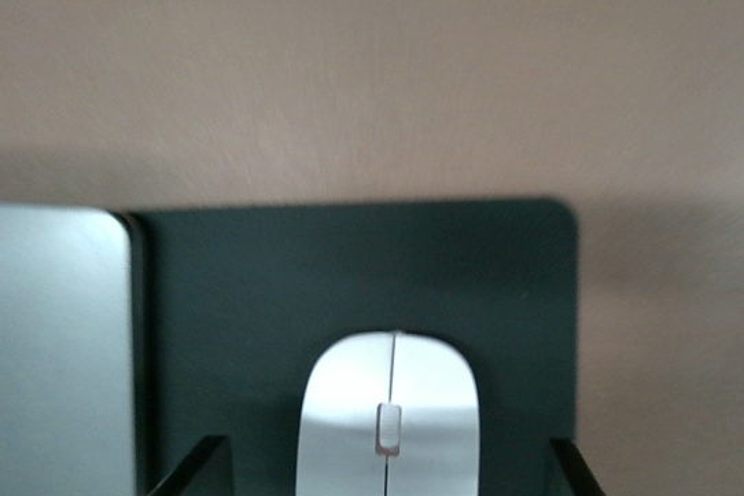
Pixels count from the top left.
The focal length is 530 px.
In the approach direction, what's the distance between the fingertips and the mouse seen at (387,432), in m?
0.013 m.
